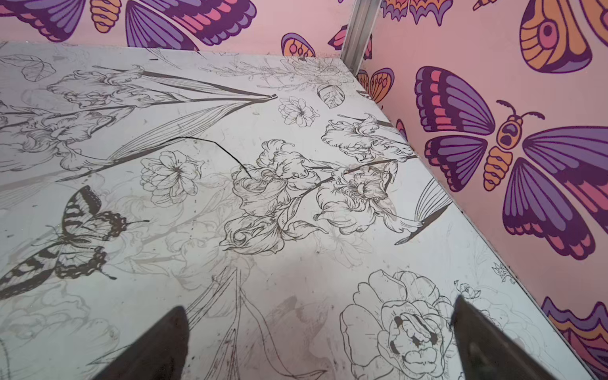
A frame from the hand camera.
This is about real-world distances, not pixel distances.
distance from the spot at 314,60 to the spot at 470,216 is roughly 35 cm
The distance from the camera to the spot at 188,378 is 17 cm.
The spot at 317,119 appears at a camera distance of 36 cm.
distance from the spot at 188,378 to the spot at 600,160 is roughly 36 cm
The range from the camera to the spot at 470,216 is 36 cm.
